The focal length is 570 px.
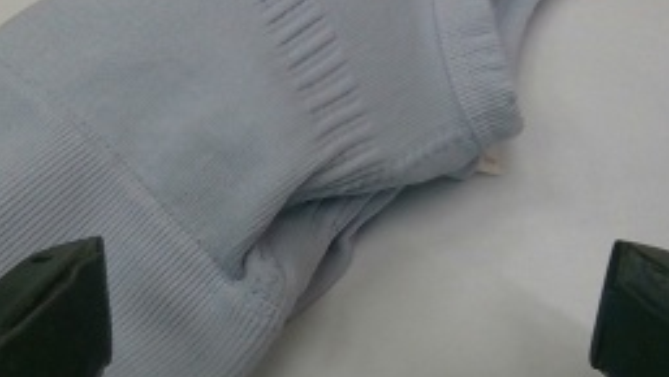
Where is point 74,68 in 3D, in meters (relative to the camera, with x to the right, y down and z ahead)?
(-0.071, -0.033, 0.152)

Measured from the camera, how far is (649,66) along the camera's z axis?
8.58 inches

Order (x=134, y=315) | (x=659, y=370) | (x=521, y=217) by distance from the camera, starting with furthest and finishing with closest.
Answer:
(x=521, y=217) → (x=134, y=315) → (x=659, y=370)

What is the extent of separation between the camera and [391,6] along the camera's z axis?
171mm

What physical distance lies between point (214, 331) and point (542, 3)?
0.653 feet

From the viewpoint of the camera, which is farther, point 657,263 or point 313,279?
point 313,279

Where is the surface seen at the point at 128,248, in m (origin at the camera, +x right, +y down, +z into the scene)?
(-0.049, 0.014, 0.130)

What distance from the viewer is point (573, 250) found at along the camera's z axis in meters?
0.162

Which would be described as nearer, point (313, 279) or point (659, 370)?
point (659, 370)

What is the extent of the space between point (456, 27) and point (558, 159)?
0.054 m

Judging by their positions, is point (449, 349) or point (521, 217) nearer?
point (449, 349)

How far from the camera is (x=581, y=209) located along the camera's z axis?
17.2 cm

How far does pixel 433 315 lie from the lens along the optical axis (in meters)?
0.148

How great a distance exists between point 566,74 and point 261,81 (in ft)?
0.399

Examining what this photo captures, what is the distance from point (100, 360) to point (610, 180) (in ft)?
0.513

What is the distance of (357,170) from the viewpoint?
0.511 feet

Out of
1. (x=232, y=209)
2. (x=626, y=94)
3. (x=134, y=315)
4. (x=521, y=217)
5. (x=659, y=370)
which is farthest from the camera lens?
(x=626, y=94)

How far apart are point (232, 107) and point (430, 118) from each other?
56 mm

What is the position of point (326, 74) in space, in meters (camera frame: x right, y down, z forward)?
(-0.002, -0.031, 0.158)

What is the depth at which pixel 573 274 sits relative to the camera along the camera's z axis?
0.156 metres

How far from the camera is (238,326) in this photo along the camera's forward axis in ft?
0.435

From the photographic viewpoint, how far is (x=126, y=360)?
0.380ft
